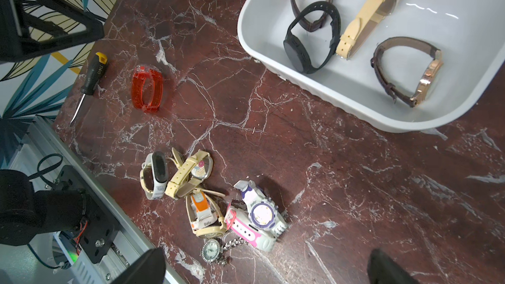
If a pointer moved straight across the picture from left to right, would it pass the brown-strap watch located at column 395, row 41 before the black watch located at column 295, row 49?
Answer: no
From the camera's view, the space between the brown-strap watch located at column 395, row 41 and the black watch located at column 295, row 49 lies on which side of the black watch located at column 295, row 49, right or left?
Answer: right
